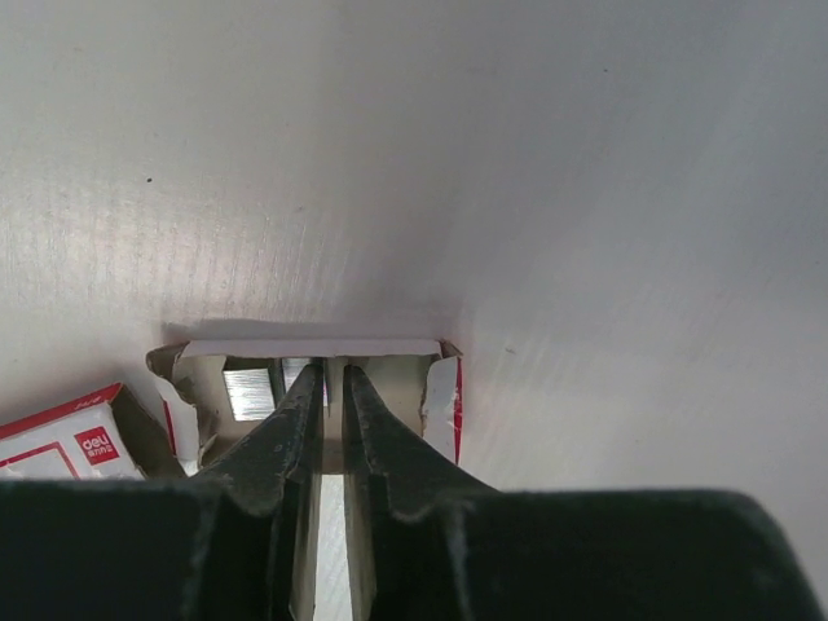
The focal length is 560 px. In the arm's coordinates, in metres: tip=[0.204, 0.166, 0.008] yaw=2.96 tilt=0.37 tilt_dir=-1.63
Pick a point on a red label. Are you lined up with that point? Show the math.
Red label: pixel (95, 443)
Going straight down, the gripper lands at: (331, 373)
Offset right in the picture: about -0.062 m
Offset up in the picture: about -0.015 m
Picture right, in the arm's axes = (cos(yaw), sin(yaw)) = (cos(2.96), sin(2.96)) = (-0.984, 0.181)
Picture up, in the arm's axes = (-sin(yaw), cos(yaw)) = (-0.181, -0.984)
Move = offset right * picture right + offset up * picture up = -0.062 * (-0.984, 0.181) + (-0.015) * (-0.181, -0.984) = (0.064, 0.004) m
Goal = tip + move = (0.204, 0.166) + (0.064, 0.004) = (0.268, 0.170) m
Length of the move = sqrt(0.064^2 + 0.004^2) = 0.064 m
Lined up (within 0.02 m)? 0.064 >= 0.02, so no
